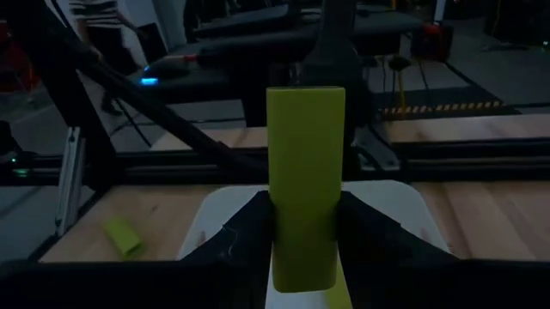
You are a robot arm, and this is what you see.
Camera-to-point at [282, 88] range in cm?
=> ~9.1 cm
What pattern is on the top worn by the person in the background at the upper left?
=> It has dark and light stripes.
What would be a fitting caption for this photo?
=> A robot gripper holds up a yellow-green block above a wooden table in a dim room.
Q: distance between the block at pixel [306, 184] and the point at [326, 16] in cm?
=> ~30.3 cm
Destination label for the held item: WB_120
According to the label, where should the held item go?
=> The held item should go to WB_120.
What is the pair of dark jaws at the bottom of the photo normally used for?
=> They are used for gripping and holding objects.
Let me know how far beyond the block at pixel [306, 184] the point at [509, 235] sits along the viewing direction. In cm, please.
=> ~19.0 cm
